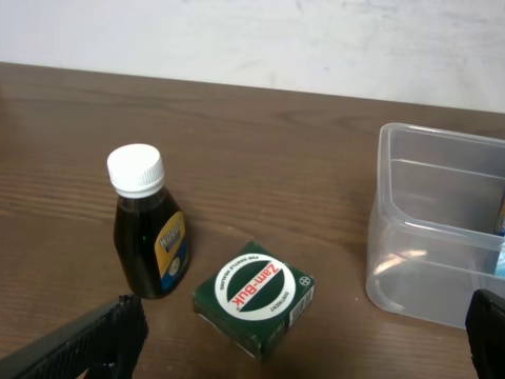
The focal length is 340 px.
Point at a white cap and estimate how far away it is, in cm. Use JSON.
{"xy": [135, 161], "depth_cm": 20.1}
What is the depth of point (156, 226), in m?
0.219
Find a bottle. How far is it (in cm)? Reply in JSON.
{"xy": [149, 226], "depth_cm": 21.5}
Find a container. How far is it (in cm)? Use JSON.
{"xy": [435, 247], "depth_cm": 20.2}
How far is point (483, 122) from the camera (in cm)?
55.3
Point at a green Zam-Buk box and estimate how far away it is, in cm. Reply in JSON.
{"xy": [251, 299], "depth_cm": 23.1}
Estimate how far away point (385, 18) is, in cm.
50.6
